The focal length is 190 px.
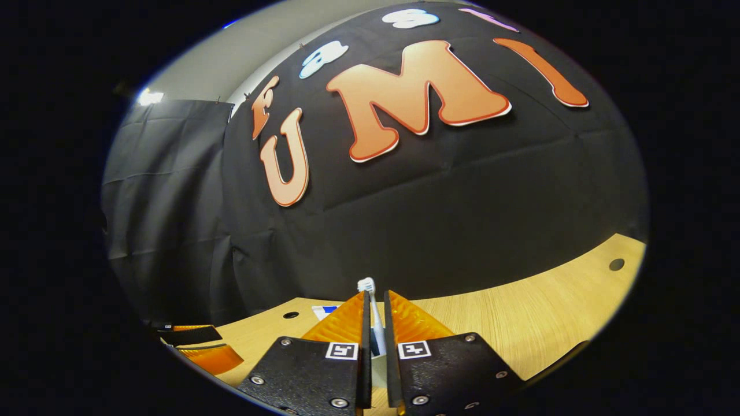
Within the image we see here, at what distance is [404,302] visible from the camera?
120mm

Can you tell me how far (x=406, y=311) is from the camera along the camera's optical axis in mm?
107

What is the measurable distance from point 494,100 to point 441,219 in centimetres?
28.4

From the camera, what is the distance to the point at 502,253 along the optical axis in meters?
0.28

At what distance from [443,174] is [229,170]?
3.034ft

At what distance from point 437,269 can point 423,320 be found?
28.7 centimetres

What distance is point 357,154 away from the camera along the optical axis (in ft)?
1.25

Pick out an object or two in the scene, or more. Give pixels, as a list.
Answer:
- toothpaste (325, 311)
- toothbrush (370, 289)

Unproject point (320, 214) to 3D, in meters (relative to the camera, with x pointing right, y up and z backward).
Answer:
(-0.136, -0.004, -0.477)

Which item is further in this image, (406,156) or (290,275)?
(290,275)

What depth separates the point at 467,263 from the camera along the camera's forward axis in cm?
32.0

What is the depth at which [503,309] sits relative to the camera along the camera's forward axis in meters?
0.22

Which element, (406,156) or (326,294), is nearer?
(406,156)

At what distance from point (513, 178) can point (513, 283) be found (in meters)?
0.25

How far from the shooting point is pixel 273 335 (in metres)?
0.32

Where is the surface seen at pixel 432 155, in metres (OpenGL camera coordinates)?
(0.111, 0.120, -0.311)

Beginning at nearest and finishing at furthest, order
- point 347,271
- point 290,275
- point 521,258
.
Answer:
point 521,258 → point 347,271 → point 290,275

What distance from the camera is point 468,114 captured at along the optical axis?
0.828ft
